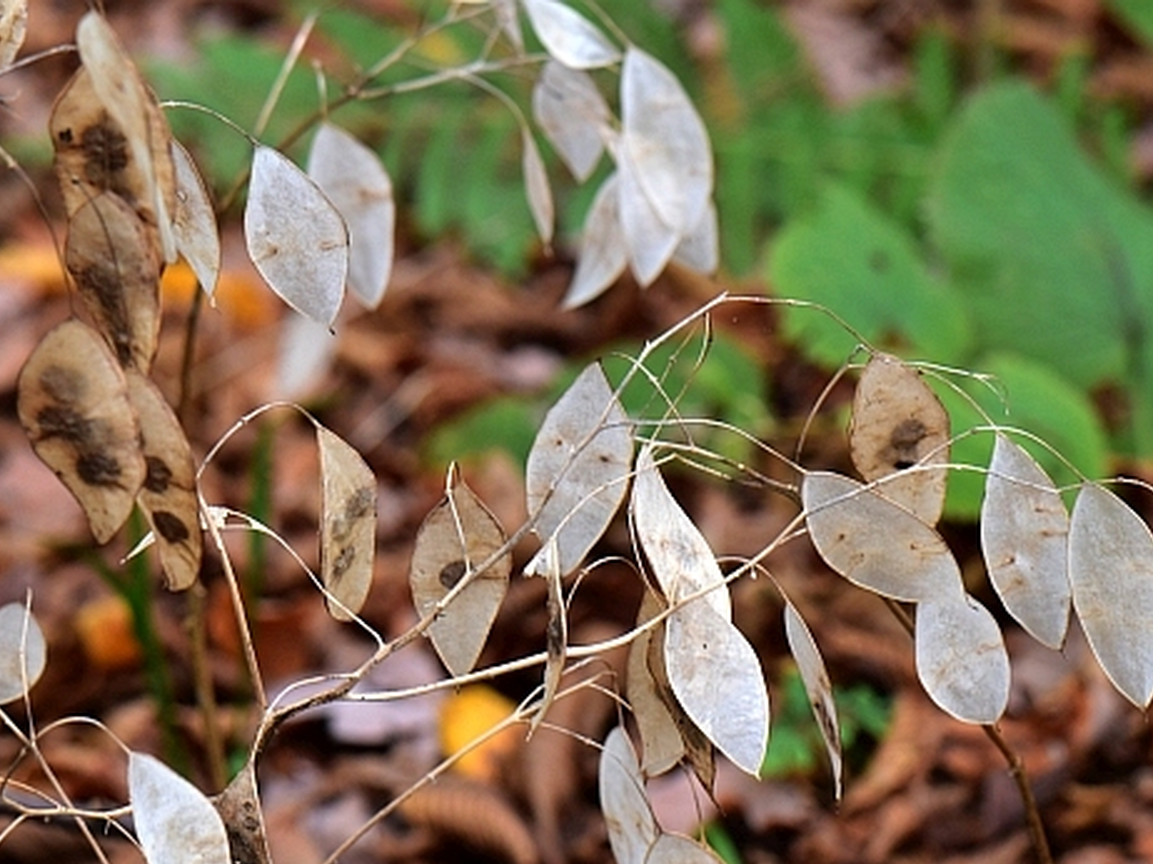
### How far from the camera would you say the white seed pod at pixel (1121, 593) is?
Approximately 611 mm.

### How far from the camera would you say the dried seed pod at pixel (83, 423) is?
Approximately 567 mm.

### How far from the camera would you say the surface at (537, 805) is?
Approximately 1136 mm.

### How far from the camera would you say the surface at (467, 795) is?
Approximately 1135 mm.

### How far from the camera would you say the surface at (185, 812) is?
Approximately 570 mm.

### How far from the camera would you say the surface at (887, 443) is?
Approximately 636 mm.

